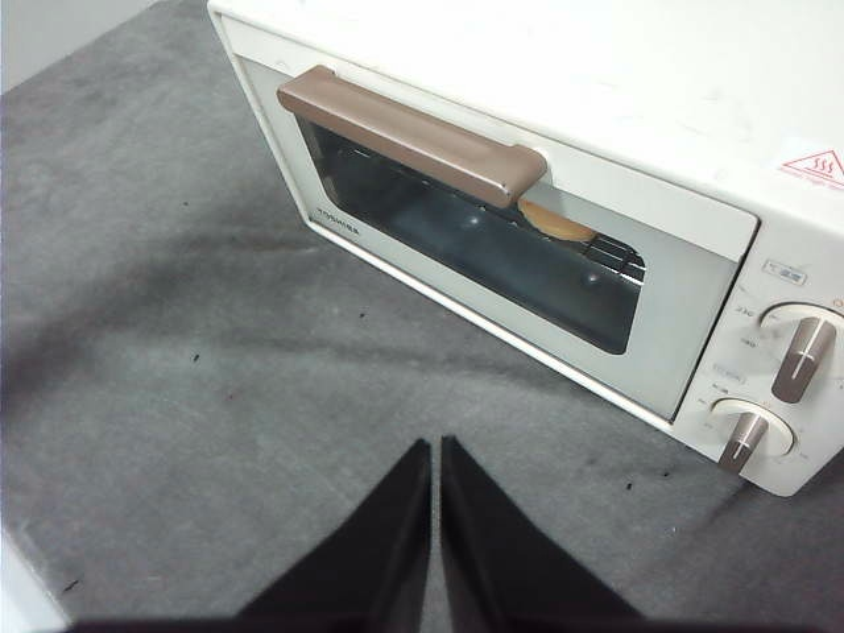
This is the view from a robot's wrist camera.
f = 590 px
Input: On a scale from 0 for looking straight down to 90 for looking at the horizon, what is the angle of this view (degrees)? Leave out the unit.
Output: 36
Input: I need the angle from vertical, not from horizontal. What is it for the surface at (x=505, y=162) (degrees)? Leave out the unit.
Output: 84
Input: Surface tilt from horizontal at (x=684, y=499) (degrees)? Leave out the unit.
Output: 0
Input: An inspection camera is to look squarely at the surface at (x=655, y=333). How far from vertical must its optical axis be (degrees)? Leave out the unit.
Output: 88
